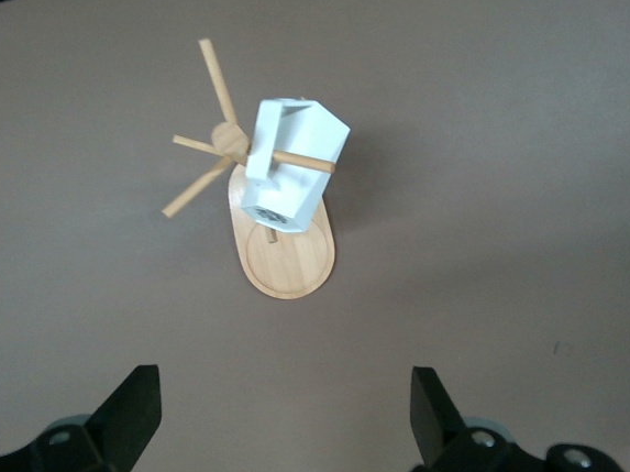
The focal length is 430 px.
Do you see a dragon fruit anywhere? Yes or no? No
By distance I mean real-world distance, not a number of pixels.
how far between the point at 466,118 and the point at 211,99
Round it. 0.37 m
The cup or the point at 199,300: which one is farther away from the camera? The point at 199,300
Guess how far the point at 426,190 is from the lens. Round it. 0.62 m
